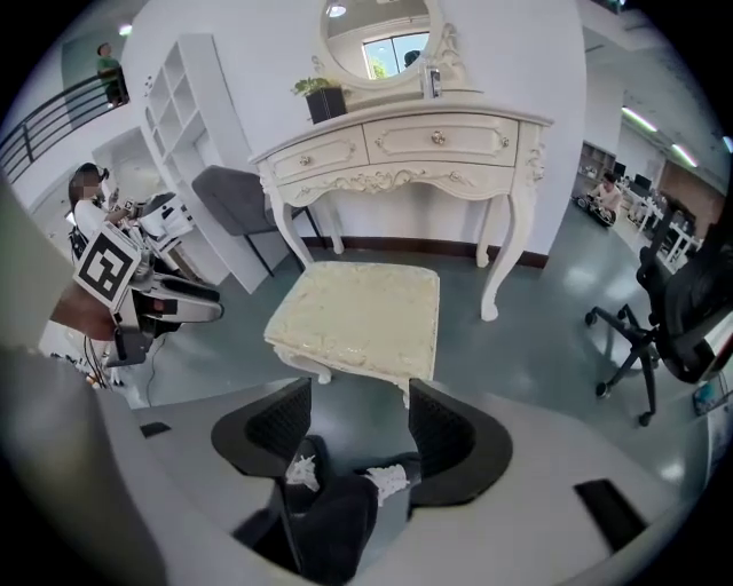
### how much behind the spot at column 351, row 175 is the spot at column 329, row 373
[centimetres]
~14.1cm

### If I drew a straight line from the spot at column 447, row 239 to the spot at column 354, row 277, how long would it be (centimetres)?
~81.6cm

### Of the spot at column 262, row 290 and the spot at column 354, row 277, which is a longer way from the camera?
the spot at column 262, row 290

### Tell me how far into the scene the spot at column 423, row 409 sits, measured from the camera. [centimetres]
~7.4cm

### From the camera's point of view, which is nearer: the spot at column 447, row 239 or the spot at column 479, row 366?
the spot at column 479, row 366

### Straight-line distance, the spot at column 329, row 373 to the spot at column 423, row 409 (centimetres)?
~62.1cm

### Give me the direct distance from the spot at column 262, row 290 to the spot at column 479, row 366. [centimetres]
~135.6cm

